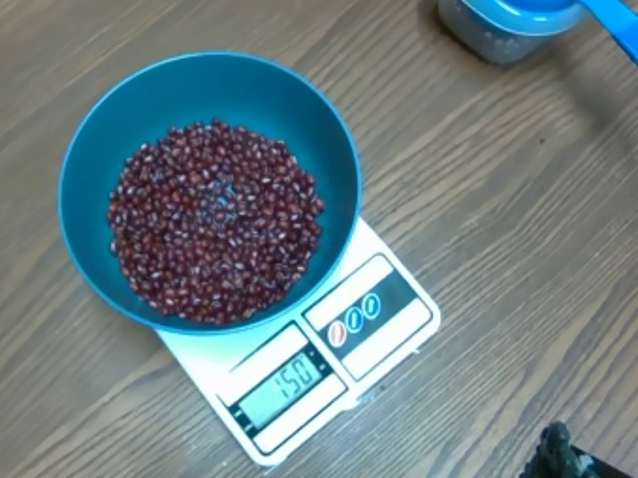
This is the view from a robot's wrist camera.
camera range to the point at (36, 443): 0.377 m
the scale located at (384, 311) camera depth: 0.402 m
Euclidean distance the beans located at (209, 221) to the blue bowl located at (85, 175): 0.080 m
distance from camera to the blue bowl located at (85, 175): 0.348 m
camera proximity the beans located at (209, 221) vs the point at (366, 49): the beans located at (209, 221)
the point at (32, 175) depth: 0.438 m
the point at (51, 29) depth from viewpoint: 0.481 m
